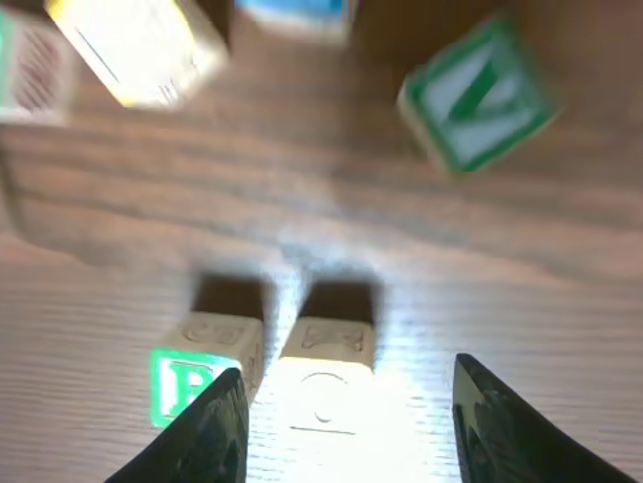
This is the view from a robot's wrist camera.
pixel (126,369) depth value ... 18.1 centimeters
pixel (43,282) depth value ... 17.6 centimeters
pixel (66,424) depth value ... 19.2 centimeters
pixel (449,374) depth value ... 16.2 centimeters
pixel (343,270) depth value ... 15.8 centimeters
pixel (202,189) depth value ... 15.8 centimeters
